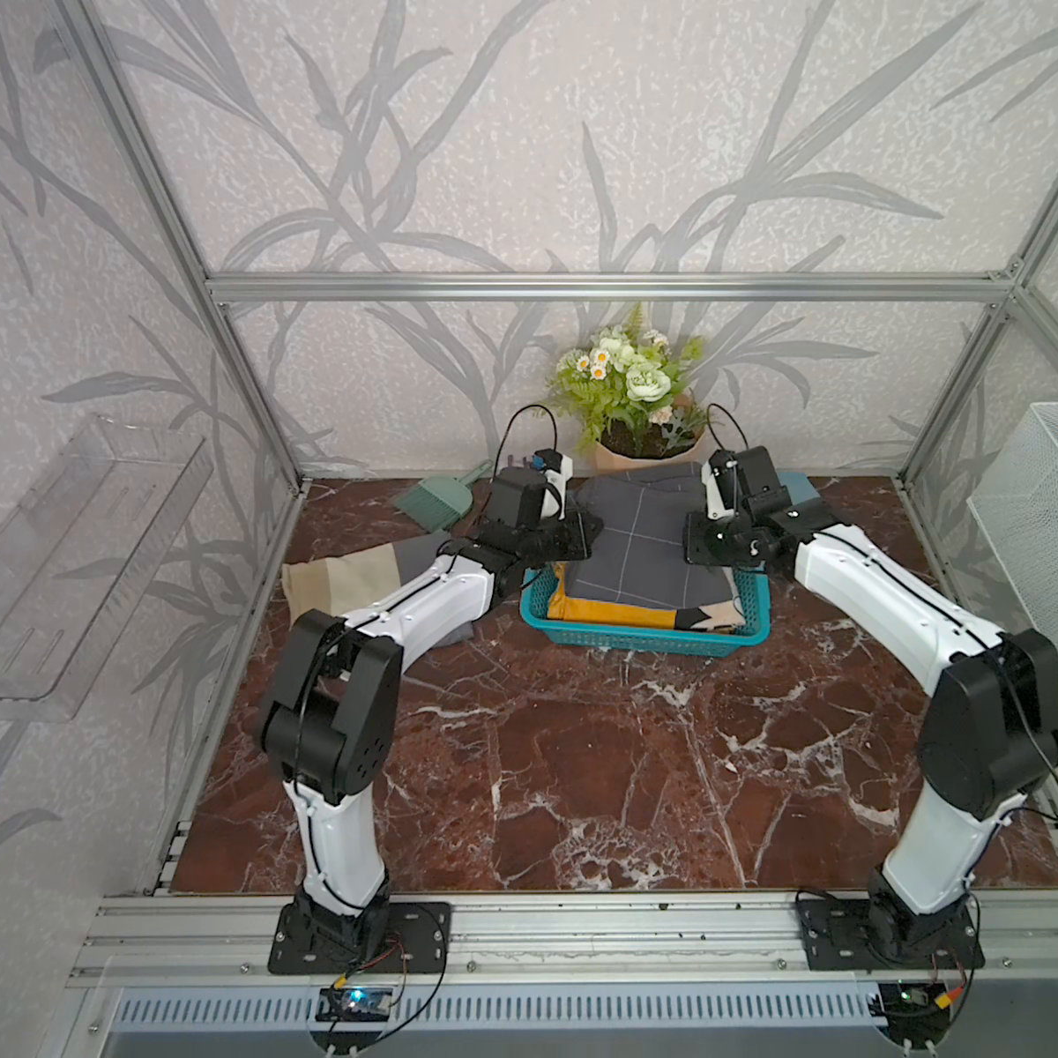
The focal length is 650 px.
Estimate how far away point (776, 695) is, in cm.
95.5
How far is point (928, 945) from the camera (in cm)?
69.2
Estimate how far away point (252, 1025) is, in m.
0.706
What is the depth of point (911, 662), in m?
0.533
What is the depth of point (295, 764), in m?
0.509
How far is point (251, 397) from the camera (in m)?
1.092
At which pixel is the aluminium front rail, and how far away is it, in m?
(122, 938), 0.768 m
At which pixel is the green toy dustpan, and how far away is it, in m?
(435, 503), 1.187 m
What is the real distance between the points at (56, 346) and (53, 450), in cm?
11.7
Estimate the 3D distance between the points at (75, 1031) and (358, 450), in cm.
88.3
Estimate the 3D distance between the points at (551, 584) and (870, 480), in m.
0.678
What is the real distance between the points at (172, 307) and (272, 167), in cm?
24.7
